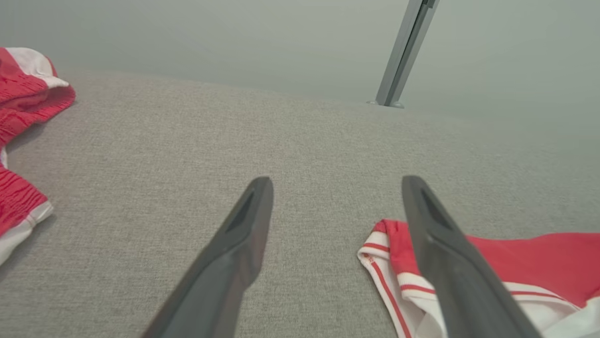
the camera and the spot at pixel column 576, row 330 less than 300 mm apart?
[A] No
[B] Yes

B

Report the depth value at the spot at pixel column 589, row 80.
[A] 173 mm
[B] 82 mm
[C] 365 mm
[D] 772 mm

D

I wonder if the spot at pixel column 46, row 143 is further away from the camera than the spot at pixel column 119, row 309.
[A] Yes
[B] No

A

Can you tell me whether the spot at pixel column 406, row 40 or the spot at pixel column 171, row 209 is closer to the camera?
[A] the spot at pixel column 406, row 40
[B] the spot at pixel column 171, row 209

B

Work out how far the spot at pixel column 539, row 244 is from the camera's viewpoint.
[A] 35 mm
[B] 246 mm
[C] 129 mm
[D] 67 mm

B

Estimate how far the spot at pixel column 539, row 244 lies from the spot at pixel column 119, row 309 in the physical scene.
[A] 302 mm
[B] 614 mm

A

